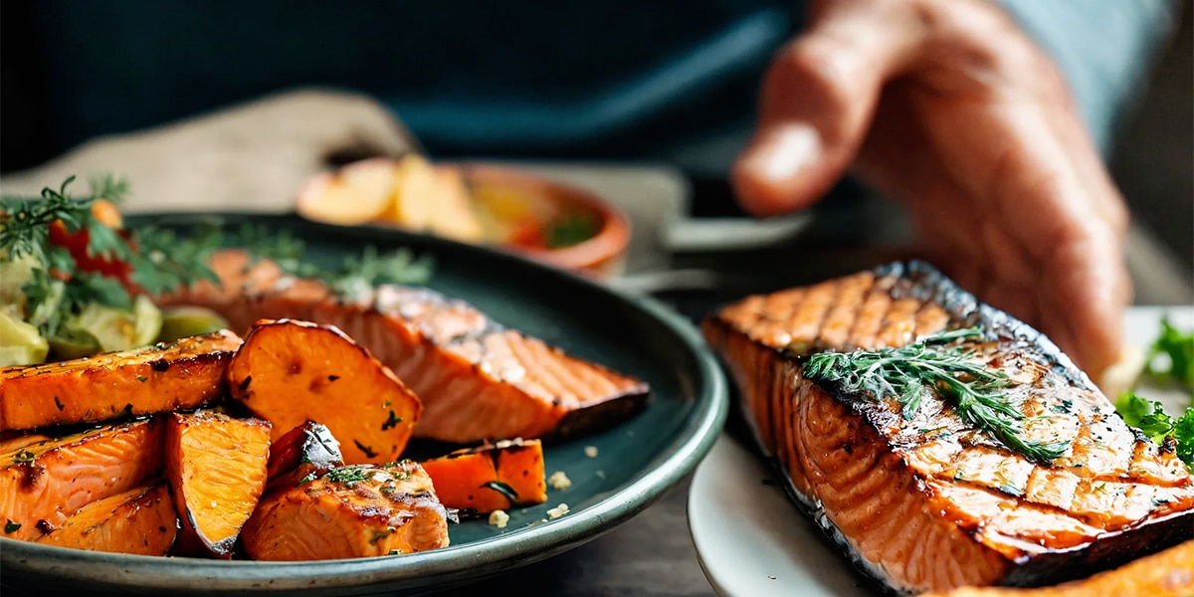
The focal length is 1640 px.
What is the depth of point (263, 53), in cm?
85.8
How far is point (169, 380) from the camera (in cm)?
40.7
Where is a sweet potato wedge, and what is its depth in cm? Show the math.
Position in the image: (348, 515)
Endpoints: (241, 532), (442, 503)
Size in pixels = sqrt((442 - 241)**2 + (532 - 503)**2) = 203 px
Physical size ~ 4.8 cm
Distance = focal length * physical size / size in pixels = 1640 * 4.8 / 203 = 38.8 cm
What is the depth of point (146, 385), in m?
0.407
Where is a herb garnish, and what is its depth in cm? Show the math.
Position in the image: (942, 377)
Endpoints: (816, 353), (1069, 444)
Size in pixels = sqrt((1069 - 816)**2 + (444 - 353)**2) = 269 px
Physical size ~ 6.9 cm
Distance = focal length * physical size / size in pixels = 1640 * 6.9 / 269 = 42.1 cm
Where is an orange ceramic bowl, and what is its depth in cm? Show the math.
Position in the image: (548, 219)
Endpoints: (448, 166), (625, 255)
Size in pixels = sqrt((625 - 448)**2 + (255 - 166)**2) = 198 px
Physical size ~ 8.6 cm
Distance = focal length * physical size / size in pixels = 1640 * 8.6 / 198 = 71.2 cm
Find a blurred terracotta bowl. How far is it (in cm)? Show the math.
Position in the image: (476, 210)
Endpoints: (305, 184), (628, 234)
Size in pixels = sqrt((628 - 305)**2 + (234 - 184)**2) = 327 px
Physical size ~ 13.8 cm
Distance = focal length * physical size / size in pixels = 1640 * 13.8 / 327 = 69.2 cm
